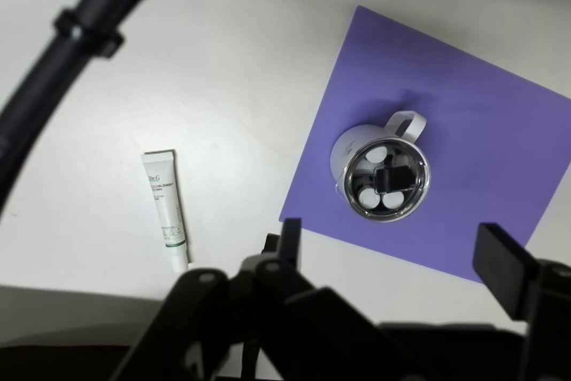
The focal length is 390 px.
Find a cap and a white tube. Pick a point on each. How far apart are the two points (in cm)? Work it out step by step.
Cap: pixel (180, 261), depth: about 46.8 cm
White tube: pixel (162, 203), depth: about 44.4 cm
Gap across the image: about 7.1 cm
Depth gap = 46.8 - 44.4 = 2.4 cm
Straight-line distance = sqrt(gap across the image^2 + depth gap^2) = sqrt(7.1^2 + 2.4^2) = 7.5 cm
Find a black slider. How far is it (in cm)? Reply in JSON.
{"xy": [396, 178], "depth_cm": 38.7}
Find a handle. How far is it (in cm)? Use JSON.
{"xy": [416, 129], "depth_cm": 38.4}
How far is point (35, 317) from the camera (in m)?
0.488
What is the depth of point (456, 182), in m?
0.494
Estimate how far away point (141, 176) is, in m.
0.451
